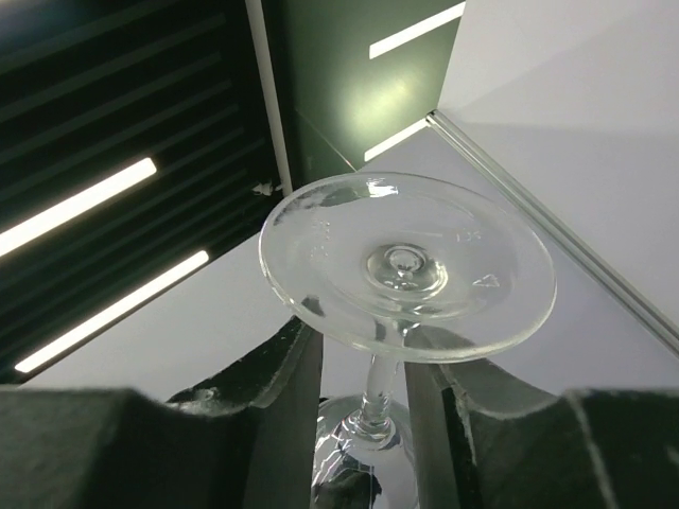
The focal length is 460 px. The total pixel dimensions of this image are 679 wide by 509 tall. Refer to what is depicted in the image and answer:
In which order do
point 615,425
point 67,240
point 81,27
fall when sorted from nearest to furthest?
point 615,425 → point 81,27 → point 67,240

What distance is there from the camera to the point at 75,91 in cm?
165.5

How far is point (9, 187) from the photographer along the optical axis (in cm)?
175.6

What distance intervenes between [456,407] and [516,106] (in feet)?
2.919

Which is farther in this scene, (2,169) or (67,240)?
(67,240)

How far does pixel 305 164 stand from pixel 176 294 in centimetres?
169.6

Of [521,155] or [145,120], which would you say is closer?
[521,155]

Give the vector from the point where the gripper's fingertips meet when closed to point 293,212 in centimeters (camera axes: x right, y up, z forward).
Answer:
(-2.3, 3.1, 0.3)

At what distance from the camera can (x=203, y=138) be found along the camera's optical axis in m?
2.204

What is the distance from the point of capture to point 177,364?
0.815 m

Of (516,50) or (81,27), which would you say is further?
(81,27)

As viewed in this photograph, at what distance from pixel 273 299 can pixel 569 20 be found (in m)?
0.670

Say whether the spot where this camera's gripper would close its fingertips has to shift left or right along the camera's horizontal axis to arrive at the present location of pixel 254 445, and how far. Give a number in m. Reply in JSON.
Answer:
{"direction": "left", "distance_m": 0.019}

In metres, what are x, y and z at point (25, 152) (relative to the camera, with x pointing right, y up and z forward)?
(-1.115, 0.365, 1.696)

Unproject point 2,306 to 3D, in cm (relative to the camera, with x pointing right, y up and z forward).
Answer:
(-150.1, -23.5, 212.8)

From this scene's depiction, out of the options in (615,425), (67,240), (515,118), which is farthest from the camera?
(67,240)

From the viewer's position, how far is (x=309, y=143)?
224.8cm

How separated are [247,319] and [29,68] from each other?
1.279 metres

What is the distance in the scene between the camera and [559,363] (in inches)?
31.87

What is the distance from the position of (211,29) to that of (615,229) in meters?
1.659

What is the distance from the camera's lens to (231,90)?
210.1 cm

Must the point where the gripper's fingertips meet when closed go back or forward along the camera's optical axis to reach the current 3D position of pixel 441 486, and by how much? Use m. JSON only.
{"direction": "back", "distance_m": 0.069}

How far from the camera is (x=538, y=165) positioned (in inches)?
34.52

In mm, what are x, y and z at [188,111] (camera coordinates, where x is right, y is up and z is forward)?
(-655, 622, 2037)

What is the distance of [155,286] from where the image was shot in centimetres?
268.0

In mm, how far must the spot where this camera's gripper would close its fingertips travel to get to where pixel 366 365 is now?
692

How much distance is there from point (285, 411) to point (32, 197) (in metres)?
2.137
